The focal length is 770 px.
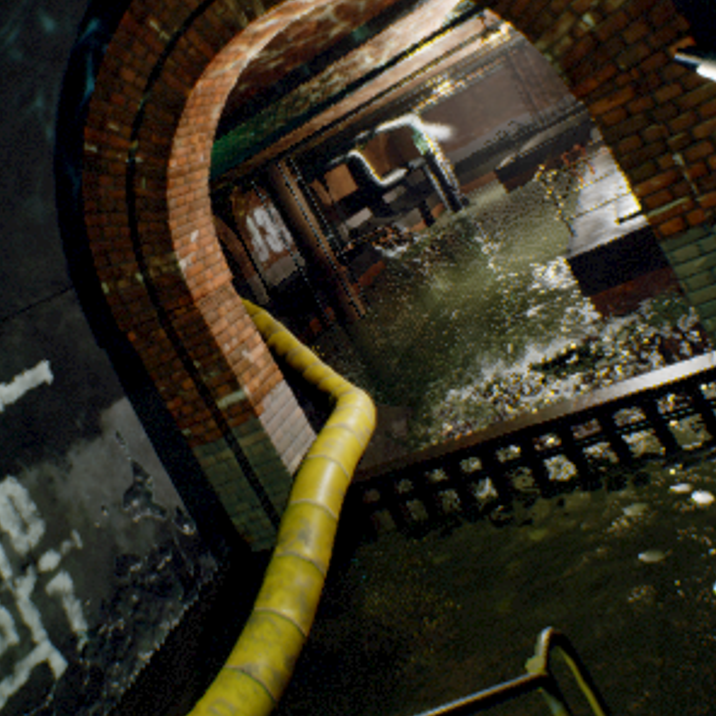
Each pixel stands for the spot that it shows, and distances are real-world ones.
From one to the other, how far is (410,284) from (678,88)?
31.7m

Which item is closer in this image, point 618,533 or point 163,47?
point 163,47

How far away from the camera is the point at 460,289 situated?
40.1 m

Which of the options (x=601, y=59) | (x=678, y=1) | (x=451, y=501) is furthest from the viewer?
(x=451, y=501)

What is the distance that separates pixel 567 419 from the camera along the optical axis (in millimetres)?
5816

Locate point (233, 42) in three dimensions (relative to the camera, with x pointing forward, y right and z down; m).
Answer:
(5.27, -0.90, -2.28)

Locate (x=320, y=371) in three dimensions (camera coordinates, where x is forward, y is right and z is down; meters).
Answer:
(8.82, -0.48, 0.11)

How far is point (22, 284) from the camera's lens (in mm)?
5257

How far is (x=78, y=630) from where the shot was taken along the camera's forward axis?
498cm

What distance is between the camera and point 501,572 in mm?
5827

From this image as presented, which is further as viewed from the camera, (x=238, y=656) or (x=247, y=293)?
(x=247, y=293)

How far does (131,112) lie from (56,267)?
1306 millimetres

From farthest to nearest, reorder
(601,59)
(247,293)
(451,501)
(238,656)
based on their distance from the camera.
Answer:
(247,293) > (451,501) > (238,656) > (601,59)

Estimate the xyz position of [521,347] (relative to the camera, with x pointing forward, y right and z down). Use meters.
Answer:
(29.02, 5.63, -0.58)

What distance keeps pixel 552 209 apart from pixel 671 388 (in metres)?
33.0

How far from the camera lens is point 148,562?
5.70 m

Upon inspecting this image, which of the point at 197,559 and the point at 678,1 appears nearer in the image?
the point at 678,1

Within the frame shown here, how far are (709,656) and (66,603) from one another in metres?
3.61

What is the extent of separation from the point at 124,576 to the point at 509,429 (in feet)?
9.78

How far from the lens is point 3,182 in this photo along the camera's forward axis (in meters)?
4.92

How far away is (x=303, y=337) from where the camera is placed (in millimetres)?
25161

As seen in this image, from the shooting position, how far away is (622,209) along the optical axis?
536 inches

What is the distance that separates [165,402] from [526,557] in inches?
117
